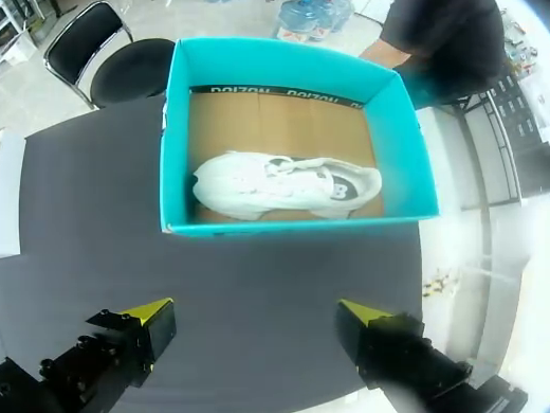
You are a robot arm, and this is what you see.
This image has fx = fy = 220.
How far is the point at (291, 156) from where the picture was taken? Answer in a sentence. The point at (291, 156) lies at roughly 41.2 centimeters from the camera.
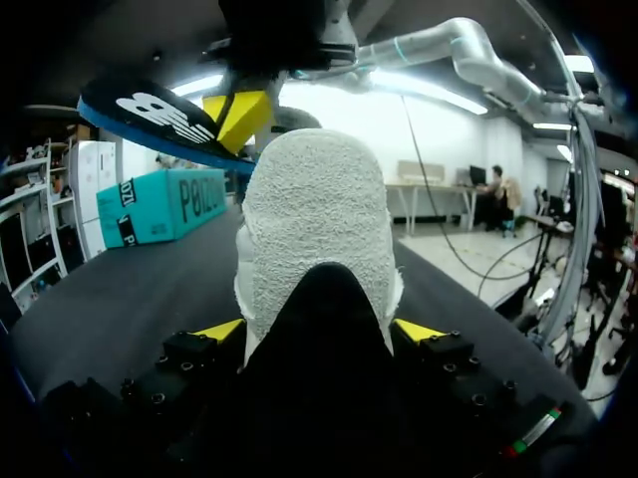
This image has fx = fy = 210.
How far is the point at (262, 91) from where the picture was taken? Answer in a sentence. The point at (262, 91) lies at roughly 9.7 centimeters from the camera.
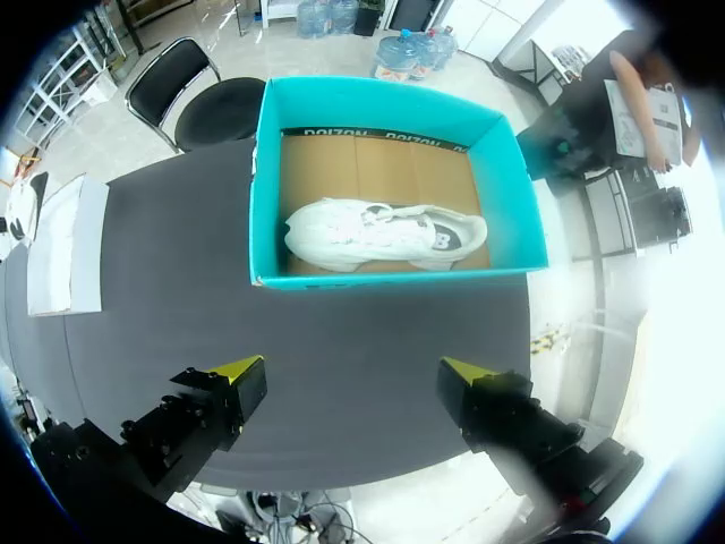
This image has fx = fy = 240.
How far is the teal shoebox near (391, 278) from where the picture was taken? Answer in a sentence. The teal shoebox near (391, 278) lies at roughly 23.1 centimeters from the camera.
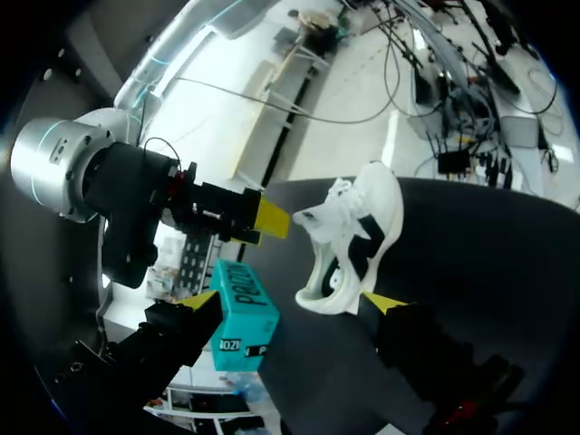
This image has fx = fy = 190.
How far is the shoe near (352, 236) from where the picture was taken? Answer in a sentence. The shoe near (352, 236) lies at roughly 27.9 centimeters from the camera.
